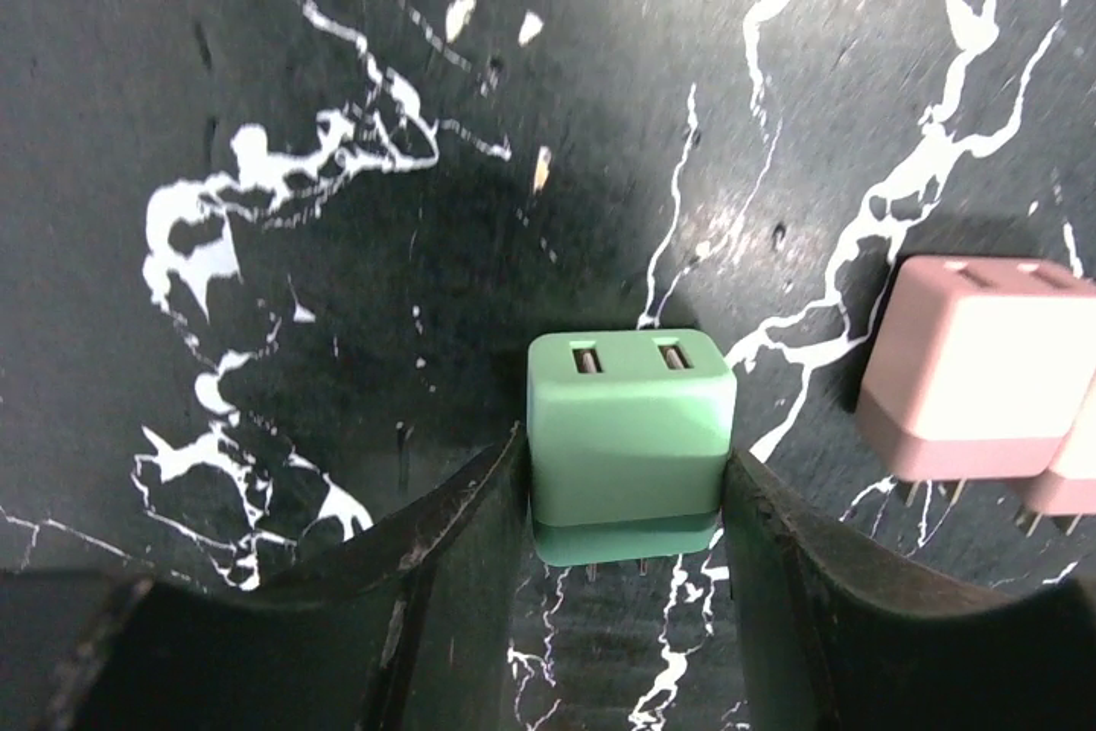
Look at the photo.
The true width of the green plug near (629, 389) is 4.1 cm.
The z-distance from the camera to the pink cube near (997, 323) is 13.0 cm.
